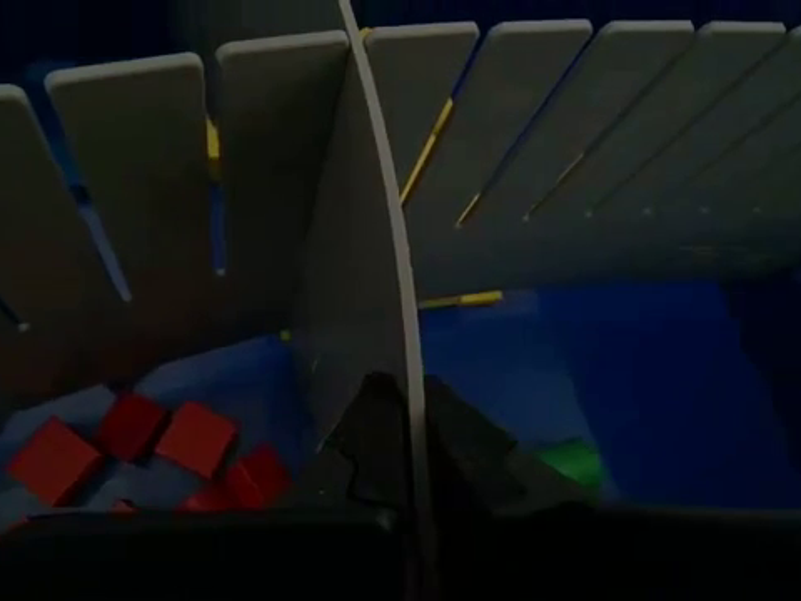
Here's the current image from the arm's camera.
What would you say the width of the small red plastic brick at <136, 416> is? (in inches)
1.0 inches
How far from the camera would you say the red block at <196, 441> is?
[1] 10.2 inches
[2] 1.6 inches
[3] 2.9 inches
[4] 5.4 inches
1
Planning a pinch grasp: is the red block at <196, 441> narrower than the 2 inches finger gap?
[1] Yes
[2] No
1
